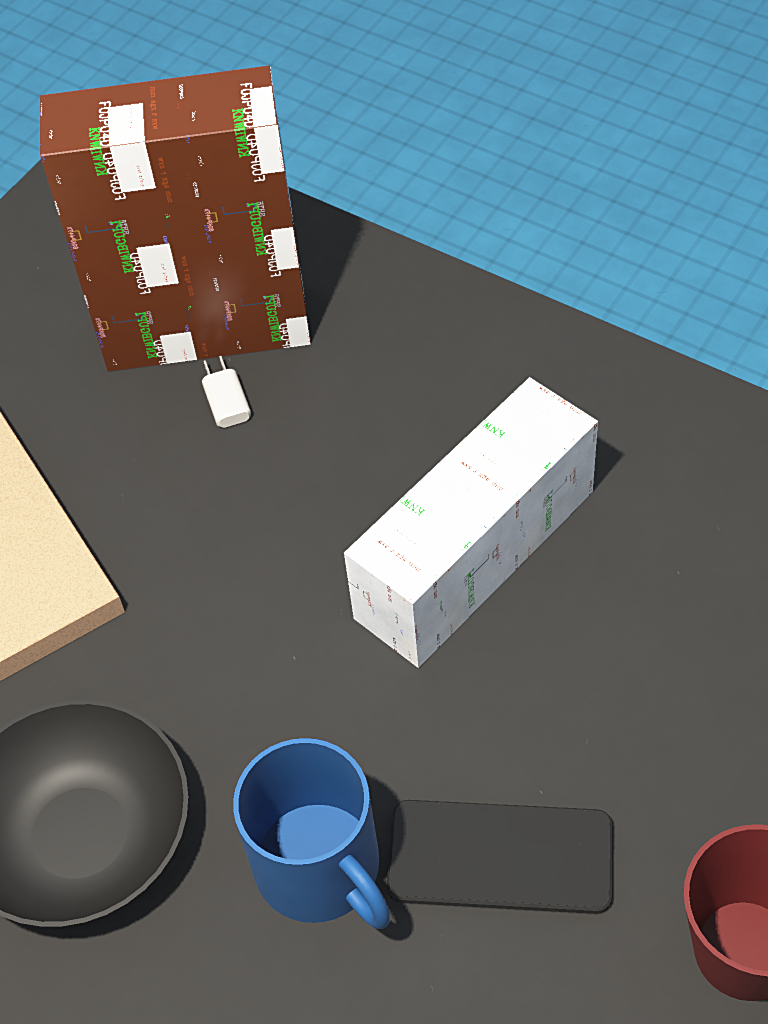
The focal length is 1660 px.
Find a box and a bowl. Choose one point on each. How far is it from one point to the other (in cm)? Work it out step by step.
Box: pixel (472, 521), depth: about 110.2 cm
Bowl: pixel (84, 811), depth: about 109.1 cm
Gap in the image plane: about 31.9 cm
Depth gap = 110.2 - 109.1 = 1.1 cm
Straight-line distance = sqrt(gap in the image plane^2 + depth gap^2) = sqrt(31.9^2 + 1.1^2) = 31.9 cm
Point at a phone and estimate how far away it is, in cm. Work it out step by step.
Pixel: (501, 856)
Edges: (390, 849), (611, 862)
Span in pixels = sqrt((611 - 390)^2 + (862 - 849)^2) = 221 px
Physical span: about 14.0 cm
Depth = focal length * physical span / span in pixels = 1660 * 14.0 / 221 = 105.2 cm
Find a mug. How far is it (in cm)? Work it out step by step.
Pixel: (307, 822)
Edges: (291, 740), (321, 921)
Span in pixels = sqrt((321 - 291)^2 + (921 - 740)^2) = 183 px
Physical span: about 12.0 cm
Depth = focal length * physical span / span in pixels = 1660 * 12.0 / 183 = 108.9 cm
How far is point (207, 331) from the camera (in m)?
1.28
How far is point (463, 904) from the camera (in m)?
1.04
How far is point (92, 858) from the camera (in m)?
1.07
